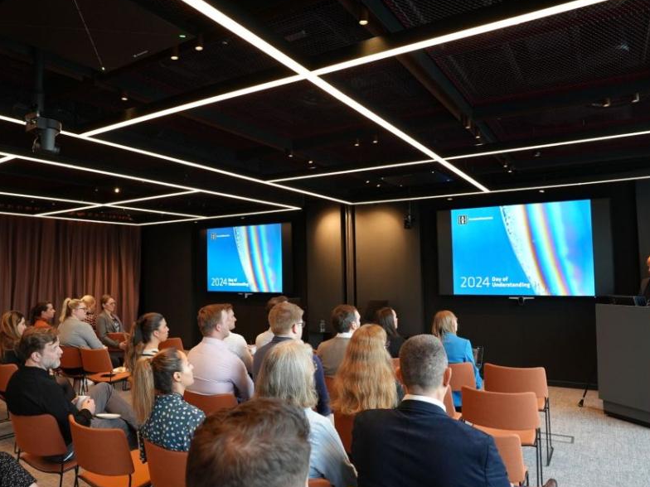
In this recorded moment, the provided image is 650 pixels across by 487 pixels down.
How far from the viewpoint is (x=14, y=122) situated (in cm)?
416

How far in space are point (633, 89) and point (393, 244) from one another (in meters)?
5.25

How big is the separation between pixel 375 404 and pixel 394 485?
993 mm

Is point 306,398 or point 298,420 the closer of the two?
point 298,420

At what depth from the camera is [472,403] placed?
379 centimetres

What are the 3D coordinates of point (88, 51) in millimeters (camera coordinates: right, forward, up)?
(-1497, 3234, 1212)

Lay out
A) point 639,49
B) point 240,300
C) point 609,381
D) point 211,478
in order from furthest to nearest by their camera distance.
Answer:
point 240,300
point 609,381
point 639,49
point 211,478

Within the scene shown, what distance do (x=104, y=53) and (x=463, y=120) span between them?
3113mm

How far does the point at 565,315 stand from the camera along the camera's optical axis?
318 inches

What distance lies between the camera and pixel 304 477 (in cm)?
110

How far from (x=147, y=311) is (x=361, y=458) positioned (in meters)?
11.5

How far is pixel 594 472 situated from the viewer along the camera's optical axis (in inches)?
172

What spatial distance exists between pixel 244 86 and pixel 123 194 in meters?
5.41

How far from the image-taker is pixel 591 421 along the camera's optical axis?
597 centimetres

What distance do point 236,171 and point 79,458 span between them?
4.13m

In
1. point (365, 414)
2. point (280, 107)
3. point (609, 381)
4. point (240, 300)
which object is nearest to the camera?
point (365, 414)

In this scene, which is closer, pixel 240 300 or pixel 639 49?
pixel 639 49

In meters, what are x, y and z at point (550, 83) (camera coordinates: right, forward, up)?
(1.86, 4.58, 1.34)

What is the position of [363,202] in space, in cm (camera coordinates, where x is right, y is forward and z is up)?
(64, 919, 71)

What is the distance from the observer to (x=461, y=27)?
2.77 meters

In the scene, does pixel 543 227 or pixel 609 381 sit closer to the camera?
pixel 609 381

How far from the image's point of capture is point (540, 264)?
7.99m

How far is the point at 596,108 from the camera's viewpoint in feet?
17.7
